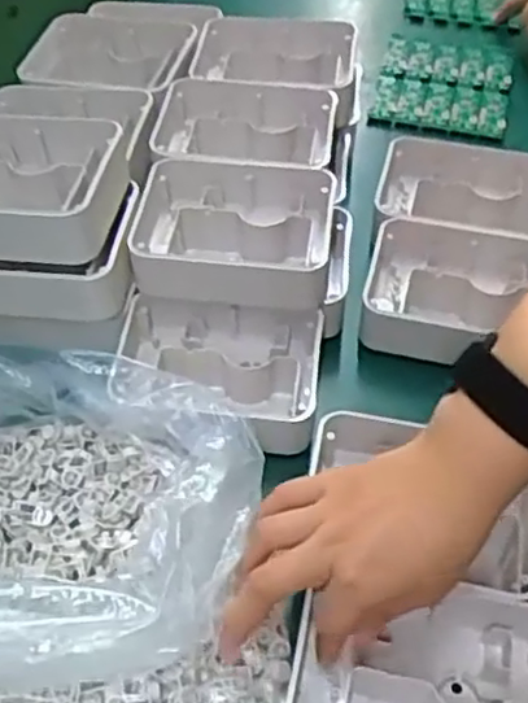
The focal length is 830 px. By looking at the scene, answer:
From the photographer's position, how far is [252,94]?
62.7cm

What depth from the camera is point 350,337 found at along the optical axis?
573 millimetres

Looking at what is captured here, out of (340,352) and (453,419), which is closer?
(453,419)

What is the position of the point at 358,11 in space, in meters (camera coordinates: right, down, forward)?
(0.096, -0.347, 0.855)

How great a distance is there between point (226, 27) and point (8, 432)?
1.257ft

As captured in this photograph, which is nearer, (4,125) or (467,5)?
(4,125)

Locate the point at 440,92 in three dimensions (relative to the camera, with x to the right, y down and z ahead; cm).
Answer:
(15.8, -23.2, 75.4)

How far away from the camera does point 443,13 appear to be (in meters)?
0.848

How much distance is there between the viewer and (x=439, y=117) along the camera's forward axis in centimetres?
73.5

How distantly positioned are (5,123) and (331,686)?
1.266 feet

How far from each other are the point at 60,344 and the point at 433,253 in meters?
0.270

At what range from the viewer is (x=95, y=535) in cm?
45.8

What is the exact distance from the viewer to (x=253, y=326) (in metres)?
0.553

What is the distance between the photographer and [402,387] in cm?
56.7

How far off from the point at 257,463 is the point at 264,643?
91mm

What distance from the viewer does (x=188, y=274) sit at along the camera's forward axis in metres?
0.517

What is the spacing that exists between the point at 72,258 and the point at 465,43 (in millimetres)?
510

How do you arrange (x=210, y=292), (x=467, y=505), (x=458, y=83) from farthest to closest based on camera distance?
1. (x=458, y=83)
2. (x=210, y=292)
3. (x=467, y=505)

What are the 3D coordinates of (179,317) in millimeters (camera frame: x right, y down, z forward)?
(-57, -23, 558)

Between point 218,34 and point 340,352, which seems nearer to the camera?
point 340,352

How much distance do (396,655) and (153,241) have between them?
0.312 meters

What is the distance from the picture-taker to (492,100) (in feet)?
2.451

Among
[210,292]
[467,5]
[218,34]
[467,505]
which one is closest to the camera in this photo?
[467,505]
